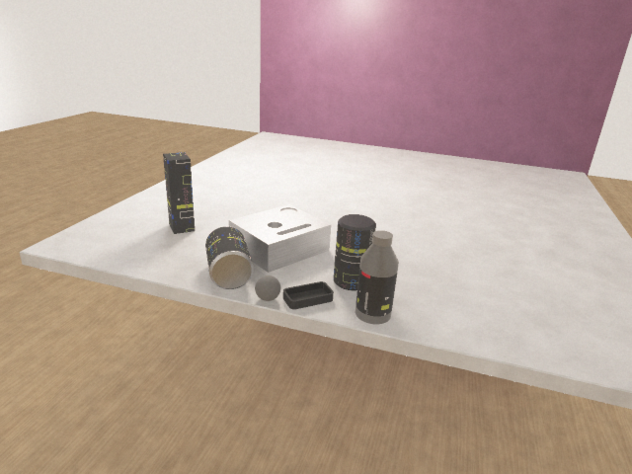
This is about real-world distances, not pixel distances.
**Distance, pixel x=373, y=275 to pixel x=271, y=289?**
171 millimetres.

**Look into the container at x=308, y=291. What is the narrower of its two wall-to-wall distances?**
37 millimetres.

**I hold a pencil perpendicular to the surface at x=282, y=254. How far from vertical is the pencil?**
90°.

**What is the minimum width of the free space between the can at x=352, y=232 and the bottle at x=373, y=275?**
39 millimetres.

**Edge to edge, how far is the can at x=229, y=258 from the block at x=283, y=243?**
6 millimetres.

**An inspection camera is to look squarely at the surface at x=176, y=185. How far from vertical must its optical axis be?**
90°.

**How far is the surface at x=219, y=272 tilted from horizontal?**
90°.

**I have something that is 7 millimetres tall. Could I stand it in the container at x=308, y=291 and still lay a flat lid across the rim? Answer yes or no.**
Yes.

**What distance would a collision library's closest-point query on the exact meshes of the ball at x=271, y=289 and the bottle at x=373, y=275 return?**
126 millimetres.

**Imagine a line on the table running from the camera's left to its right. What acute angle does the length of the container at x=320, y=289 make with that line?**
25°.

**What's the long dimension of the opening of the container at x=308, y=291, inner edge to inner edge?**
72 millimetres.

